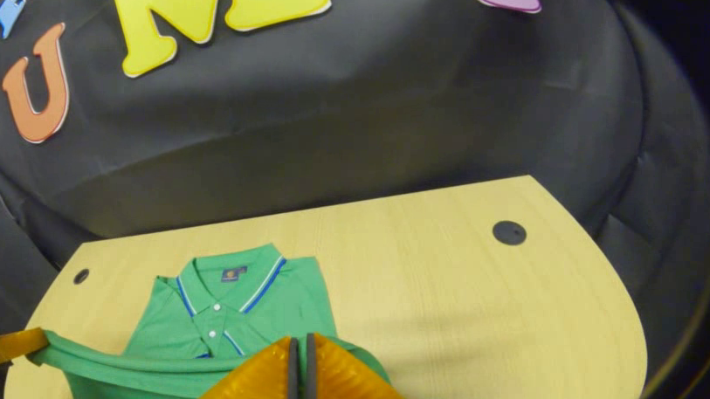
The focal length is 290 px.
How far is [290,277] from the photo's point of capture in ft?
1.125

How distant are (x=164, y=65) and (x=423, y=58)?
0.385m

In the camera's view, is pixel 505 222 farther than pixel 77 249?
No

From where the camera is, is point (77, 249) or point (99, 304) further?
point (77, 249)

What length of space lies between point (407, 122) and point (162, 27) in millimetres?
419

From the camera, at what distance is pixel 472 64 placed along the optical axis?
0.353m

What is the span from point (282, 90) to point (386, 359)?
39.6 cm

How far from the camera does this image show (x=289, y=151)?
1.362 feet

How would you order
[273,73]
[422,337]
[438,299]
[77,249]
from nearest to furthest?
[422,337], [438,299], [273,73], [77,249]

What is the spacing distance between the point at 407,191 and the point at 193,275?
15.01 inches

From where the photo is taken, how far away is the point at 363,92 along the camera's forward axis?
0.371 metres

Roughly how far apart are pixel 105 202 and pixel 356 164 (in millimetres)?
534

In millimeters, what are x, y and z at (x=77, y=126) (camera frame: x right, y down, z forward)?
(-523, -185, 323)

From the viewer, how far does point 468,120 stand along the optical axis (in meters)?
0.411

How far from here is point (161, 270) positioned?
374 millimetres

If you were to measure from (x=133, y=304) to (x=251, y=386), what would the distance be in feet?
1.300

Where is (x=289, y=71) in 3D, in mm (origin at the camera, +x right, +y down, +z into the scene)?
(-81, -203, 342)

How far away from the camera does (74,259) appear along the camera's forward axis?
1.380 ft

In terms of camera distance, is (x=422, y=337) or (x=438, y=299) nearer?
(x=422, y=337)

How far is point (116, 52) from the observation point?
0.277 meters

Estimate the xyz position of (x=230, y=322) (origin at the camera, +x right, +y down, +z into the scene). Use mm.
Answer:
(-143, 167, 280)

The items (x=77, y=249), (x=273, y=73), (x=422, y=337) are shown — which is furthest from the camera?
(x=77, y=249)

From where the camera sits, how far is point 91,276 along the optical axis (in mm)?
367
